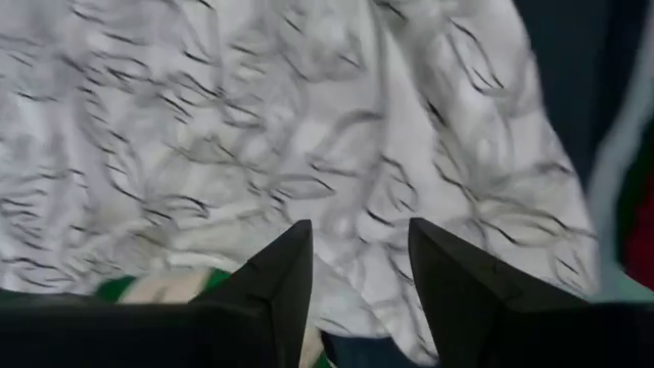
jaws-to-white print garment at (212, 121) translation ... left by 8.6 cm, up by 1.9 cm, forward by 12.2 cm
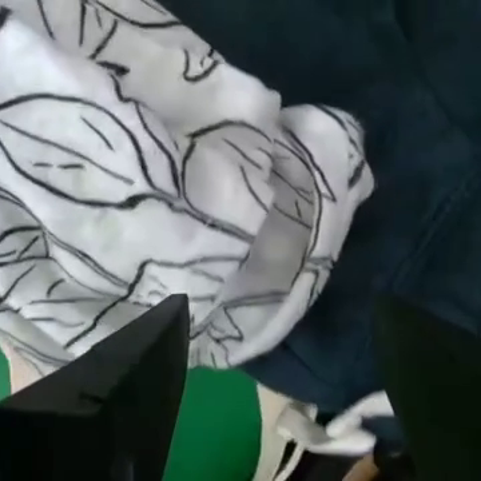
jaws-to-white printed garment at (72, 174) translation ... left by 5.8 cm, up by 3.1 cm, forward by 2.2 cm
